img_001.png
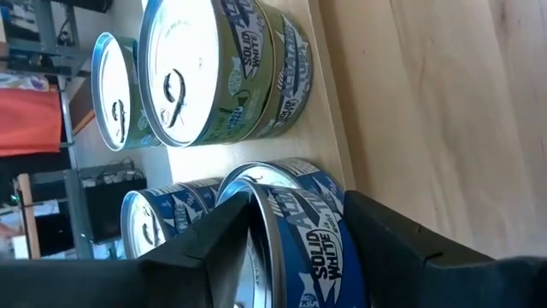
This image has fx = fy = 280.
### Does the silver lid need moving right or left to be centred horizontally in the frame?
right

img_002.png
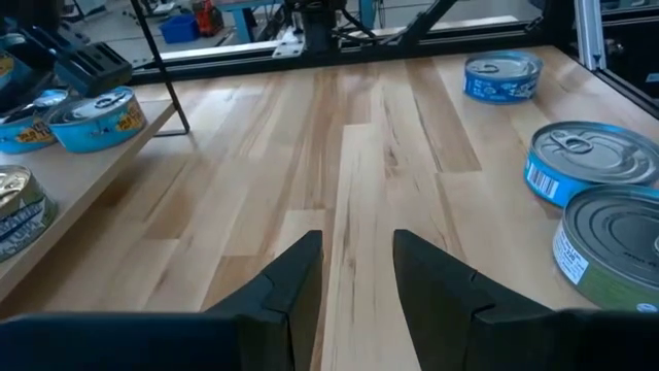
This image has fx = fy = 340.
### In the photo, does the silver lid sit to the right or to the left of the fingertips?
right

